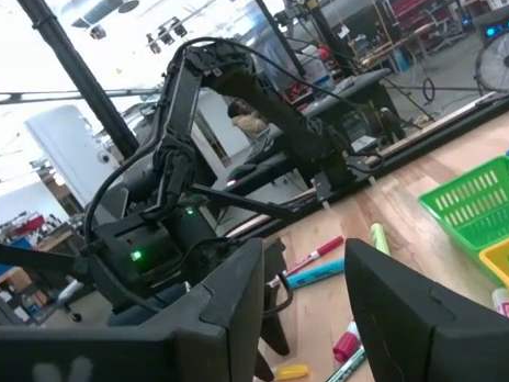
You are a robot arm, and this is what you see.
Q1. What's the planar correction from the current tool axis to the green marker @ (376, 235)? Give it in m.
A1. Right: 0.137 m, down: 0.179 m.

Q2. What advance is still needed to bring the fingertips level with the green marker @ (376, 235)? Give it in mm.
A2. 349 mm.

